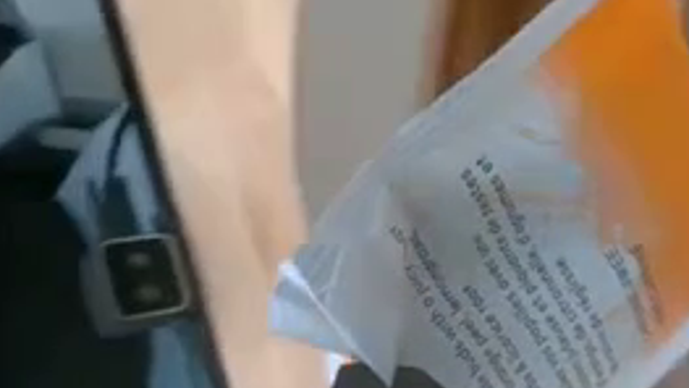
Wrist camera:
[request] From the camera, how far is the point at 158,268? Roughly is fine.
[reply] Around 17 in
[request] depth from camera for the point at 53,119
Roughly is fine.
[reply] Around 39 in
[request] Is it the point at 289,245 or the point at 412,216 that's closer to the camera?
[reply] The point at 412,216
[request] farther from camera: the point at 132,93 than the point at 569,360?
[reply] Yes
[request] Estimate the camera's range to the point at 512,287. Roughly is fine.
[reply] Around 4 in
[request] Taking depth into account, what's the distance between the point at 569,360 and the point at 158,268? Roughly is fine.
[reply] Around 14 in
